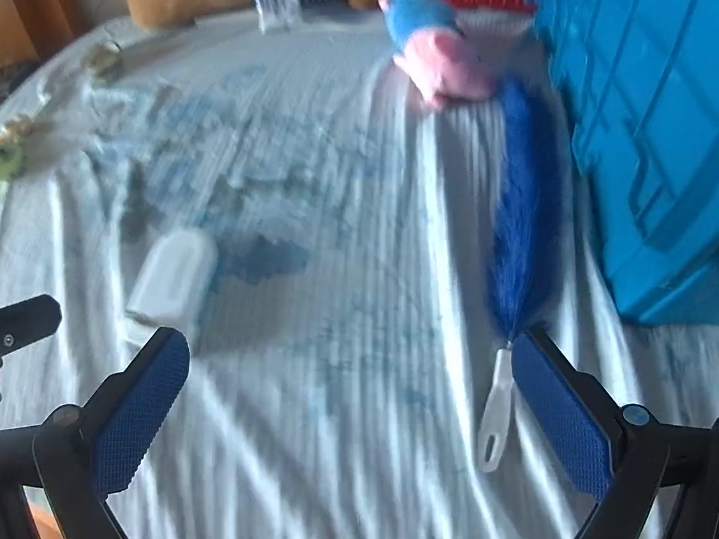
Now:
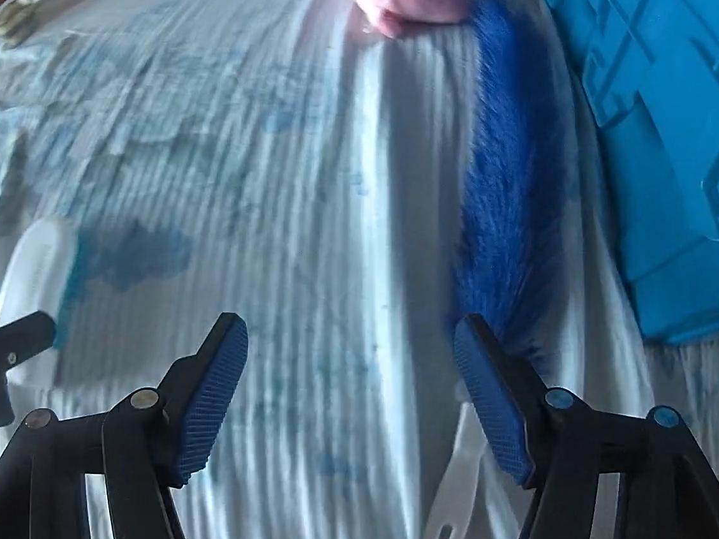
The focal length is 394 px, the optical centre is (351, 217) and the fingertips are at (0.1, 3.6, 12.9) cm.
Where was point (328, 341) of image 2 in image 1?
[408, 315]
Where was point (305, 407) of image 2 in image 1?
[395, 358]
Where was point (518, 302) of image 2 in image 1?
[530, 289]
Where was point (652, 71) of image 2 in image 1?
[606, 138]
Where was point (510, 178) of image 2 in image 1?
[524, 212]
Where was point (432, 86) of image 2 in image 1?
[471, 147]
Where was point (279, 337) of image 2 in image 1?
[376, 313]
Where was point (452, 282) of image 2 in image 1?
[488, 276]
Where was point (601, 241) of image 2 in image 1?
[587, 250]
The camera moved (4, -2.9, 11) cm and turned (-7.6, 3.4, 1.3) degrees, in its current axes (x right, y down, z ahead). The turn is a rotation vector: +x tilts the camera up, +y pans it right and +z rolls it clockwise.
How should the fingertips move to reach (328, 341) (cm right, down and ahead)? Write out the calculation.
In image 1: (408, 315)
Lens distortion: small
Corrected for the turn = (408, 315) rotated by (7.6, -3.4, -1.3) degrees = (385, 259)
Parallax in y = 259 - 341 = -82 px
Pixels from centre = 259 - 217 = 42 px
Depth = (focal length * move down - pixels from centre * move ahead) / parallax = (394 * (-2.9) - 42 * 11) / (-82) = (-1142.6 - 462) / (-82) = -1604.6 / (-82) = 19.6 cm
Right of the camera: about -1.2 cm
Down from the camera: about 6.4 cm
From the fingertips = (right, down, depth) - fingertips = (-1.2, 6.4, 19.6) - (0.1, 3.6, 12.9) = (-1.3, 2.8, 6.7) cm
Would closing now pinch that exact spot? no
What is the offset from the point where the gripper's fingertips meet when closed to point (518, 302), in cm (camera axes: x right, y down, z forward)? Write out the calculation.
In image 1: (530, 289)
Lens distortion: large, but it mostly cancels out here
Corrected for the turn = (530, 289) rotated by (7.6, -3.4, -1.3) degrees = (501, 231)
Parallax in y = 231 - 302 = -71 px
Pixels from centre = 231 - 217 = 14 px
Depth = (focal length * move down - pixels from centre * move ahead) / parallax = (394 * (-2.9) - 14 * 11) / (-71) = (-1142.6 - 154) / (-71) = -1296.6 / (-71) = 18.3 cm
Right of the camera: about 8.4 cm
Down from the camera: about 4.3 cm
From the fingertips = (right, down, depth) - fingertips = (8.4, 4.3, 18.3) - (0.1, 3.6, 12.9) = (8.3, 0.7, 5.4) cm
Would closing now pinch that exact spot? no
